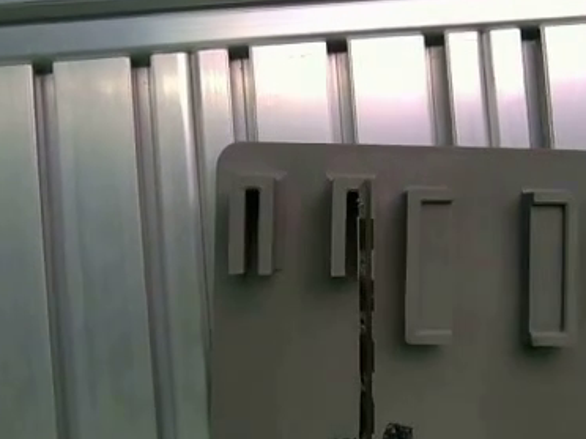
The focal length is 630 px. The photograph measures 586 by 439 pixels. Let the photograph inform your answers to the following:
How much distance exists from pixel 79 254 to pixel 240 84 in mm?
93

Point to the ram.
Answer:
(366, 306)

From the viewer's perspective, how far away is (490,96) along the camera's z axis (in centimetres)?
24.9

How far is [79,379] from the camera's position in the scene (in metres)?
0.25

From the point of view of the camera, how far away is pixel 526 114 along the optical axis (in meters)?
0.25

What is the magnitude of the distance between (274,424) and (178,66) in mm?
146

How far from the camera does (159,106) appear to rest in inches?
9.91

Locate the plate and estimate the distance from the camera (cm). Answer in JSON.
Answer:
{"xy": [484, 400], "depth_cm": 24.2}

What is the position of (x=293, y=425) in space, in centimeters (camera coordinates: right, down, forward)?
(0.0, 8.0, 24.5)

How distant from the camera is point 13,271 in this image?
0.25m

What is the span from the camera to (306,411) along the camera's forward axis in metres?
0.24

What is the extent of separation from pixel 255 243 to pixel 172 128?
5.8cm

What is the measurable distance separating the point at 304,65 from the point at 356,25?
26 mm

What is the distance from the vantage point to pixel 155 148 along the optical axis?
252mm

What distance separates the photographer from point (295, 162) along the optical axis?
0.24 m

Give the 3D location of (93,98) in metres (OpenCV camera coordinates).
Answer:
(-0.079, -0.049, 0.252)
